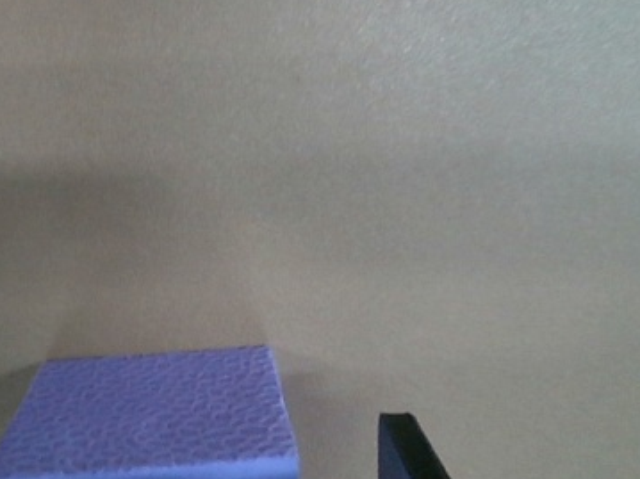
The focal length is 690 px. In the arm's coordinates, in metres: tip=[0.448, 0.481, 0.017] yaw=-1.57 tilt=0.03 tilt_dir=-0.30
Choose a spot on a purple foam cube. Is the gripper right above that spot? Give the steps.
Purple foam cube: at (139, 478)
Going straight down, the gripper lands at: (176, 428)
Gap right in the picture ~ -0.005 m
Gap up in the picture ~ 0.009 m (measured in the arm's xy plane; from this camera angle, the point appears below the landing spot)
Picture right, in the arm's axes = (cos(yaw), sin(yaw)) = (cos(-1.57), sin(-1.57)) = (0.001, -1.000)
Picture up, in the arm's axes = (-sin(yaw), cos(yaw)) = (1.000, 0.001)
Move = gap right * picture right + gap up * picture up = -0.005 * (0.001, -1.000) + 0.009 * (1.000, 0.001) = (0.009, 0.005) m
Goal = tip + move = (0.448, 0.481) + (0.009, 0.005) = (0.457, 0.486) m
Distance to move = sqrt(0.009**2 + 0.005**2) = 0.010 m
Lined up (within 0.02 m)? 0.010 < 0.02, so yes
